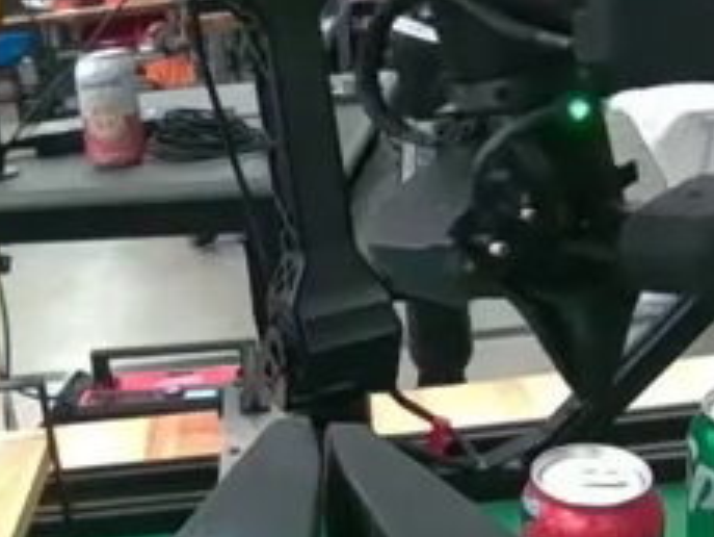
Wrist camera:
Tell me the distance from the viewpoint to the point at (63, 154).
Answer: It's 118.2cm away.
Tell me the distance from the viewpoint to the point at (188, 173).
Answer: It's 105.6cm away.
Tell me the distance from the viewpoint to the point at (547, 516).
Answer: It's 47.8cm away.
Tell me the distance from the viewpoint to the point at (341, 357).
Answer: It's 65.4cm away.
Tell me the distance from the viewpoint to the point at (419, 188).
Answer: It's 41.7cm away.
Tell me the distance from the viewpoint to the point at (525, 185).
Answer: It's 39.8cm away.
